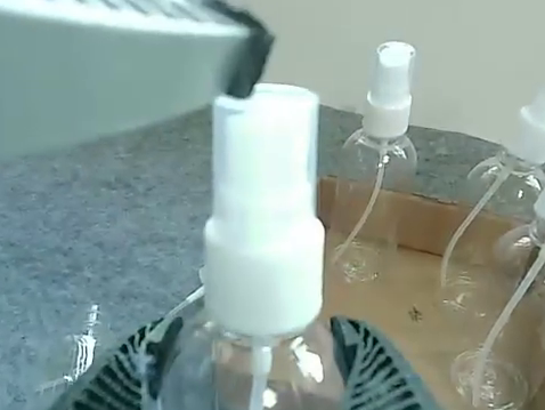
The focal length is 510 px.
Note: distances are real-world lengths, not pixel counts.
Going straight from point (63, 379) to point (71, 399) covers 19.6 cm.
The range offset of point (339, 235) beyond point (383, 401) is 23.3 cm.
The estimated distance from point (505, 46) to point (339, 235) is 21.8 cm.
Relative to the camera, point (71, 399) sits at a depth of 8.5 cm.
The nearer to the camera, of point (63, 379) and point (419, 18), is point (63, 379).
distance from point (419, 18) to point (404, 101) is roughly 21.6 cm
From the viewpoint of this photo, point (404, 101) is 24.8 cm away.
